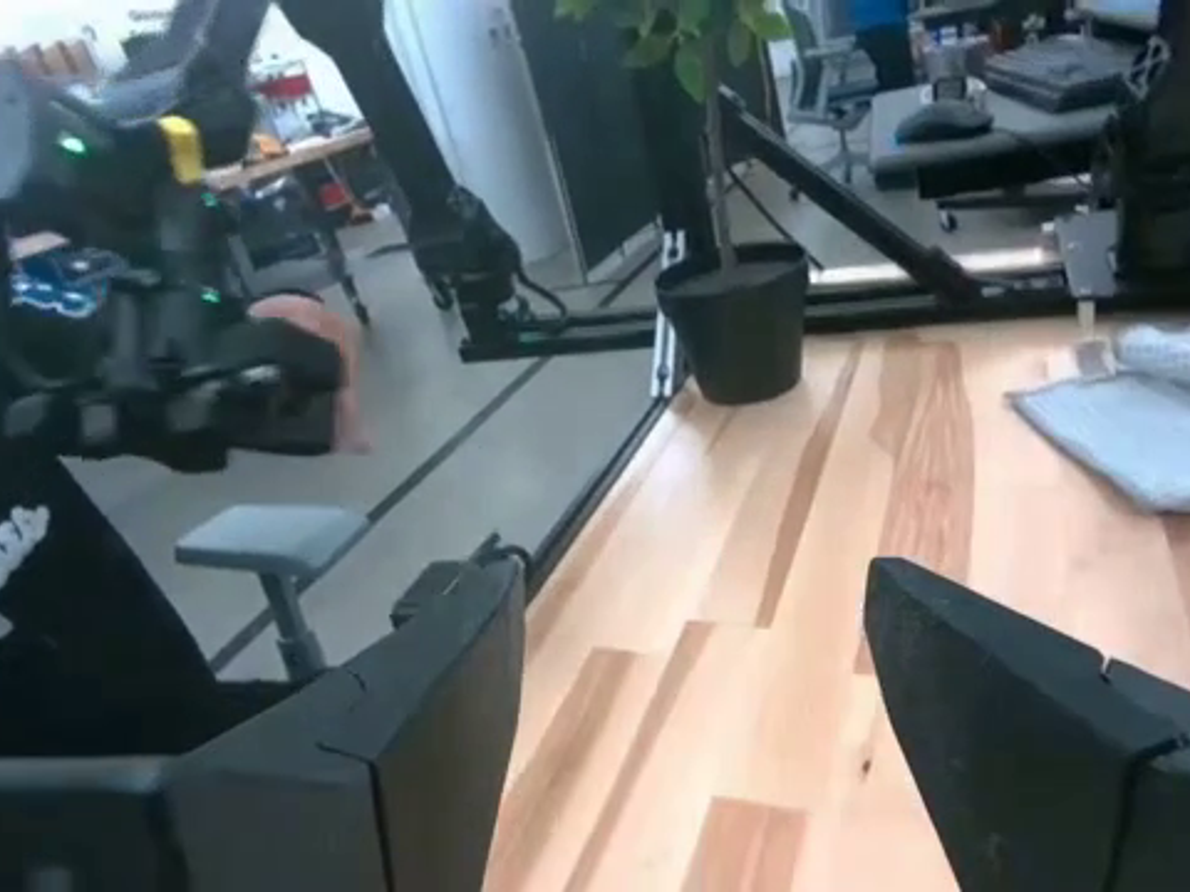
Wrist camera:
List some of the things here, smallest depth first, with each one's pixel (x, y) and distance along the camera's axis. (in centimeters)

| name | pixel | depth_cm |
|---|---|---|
| potted plant | [735, 310] | 57.7 |
| black computer mouse | [945, 120] | 97.1 |
| white cabinet | [464, 65] | 373.4 |

